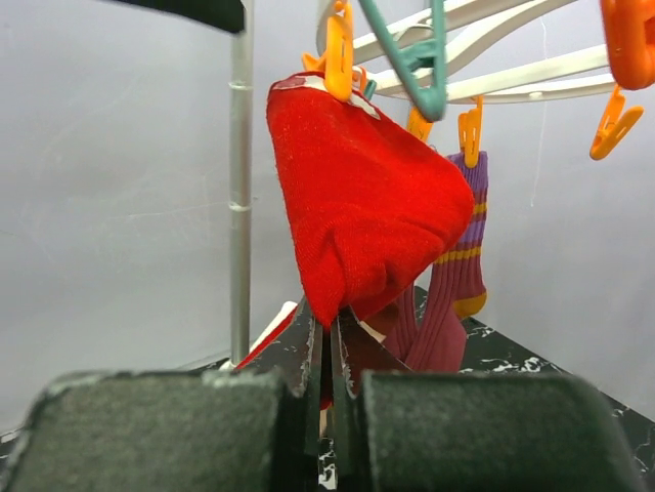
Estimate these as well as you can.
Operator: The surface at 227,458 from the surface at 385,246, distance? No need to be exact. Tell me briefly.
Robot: Around 9 centimetres, point to point.
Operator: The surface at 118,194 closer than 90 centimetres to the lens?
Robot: Yes.
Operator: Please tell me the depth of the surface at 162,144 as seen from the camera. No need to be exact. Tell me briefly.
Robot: Roughly 48 centimetres from the viewpoint.
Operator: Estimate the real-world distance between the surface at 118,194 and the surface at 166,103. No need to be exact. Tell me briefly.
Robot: ~12 centimetres
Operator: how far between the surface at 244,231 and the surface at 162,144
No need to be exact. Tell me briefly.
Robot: My estimate is 17 centimetres.
